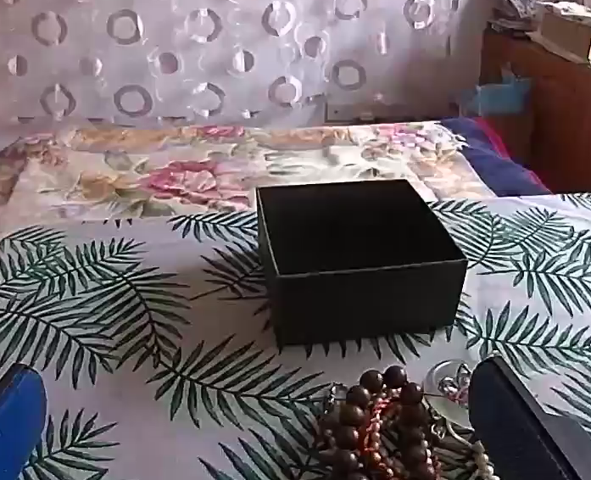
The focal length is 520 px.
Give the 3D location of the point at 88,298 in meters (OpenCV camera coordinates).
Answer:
(-0.161, 0.047, 0.383)

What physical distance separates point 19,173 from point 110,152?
0.912 feet

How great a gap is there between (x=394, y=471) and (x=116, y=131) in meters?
1.415

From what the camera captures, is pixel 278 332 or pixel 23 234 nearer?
pixel 278 332

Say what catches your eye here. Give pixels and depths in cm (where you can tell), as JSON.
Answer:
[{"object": "open black box", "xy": [359, 265]}, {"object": "floral bedspread", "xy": [215, 159], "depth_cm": 138.9}]

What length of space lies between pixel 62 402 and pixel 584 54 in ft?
6.385

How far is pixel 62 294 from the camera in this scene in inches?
15.15

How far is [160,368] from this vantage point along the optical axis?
323mm

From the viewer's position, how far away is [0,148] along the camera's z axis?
2.076 m

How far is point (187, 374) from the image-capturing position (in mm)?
321

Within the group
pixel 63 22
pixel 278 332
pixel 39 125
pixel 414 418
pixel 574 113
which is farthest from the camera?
pixel 39 125

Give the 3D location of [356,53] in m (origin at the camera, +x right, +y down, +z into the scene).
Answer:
(0.276, -0.814, 2.172)

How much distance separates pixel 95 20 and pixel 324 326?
2024 millimetres

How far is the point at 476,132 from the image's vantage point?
61.64 inches

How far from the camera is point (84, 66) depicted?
1995mm

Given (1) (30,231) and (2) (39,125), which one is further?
(2) (39,125)

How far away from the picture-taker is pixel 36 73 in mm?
1961

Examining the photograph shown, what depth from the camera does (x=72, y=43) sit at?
193.7 centimetres
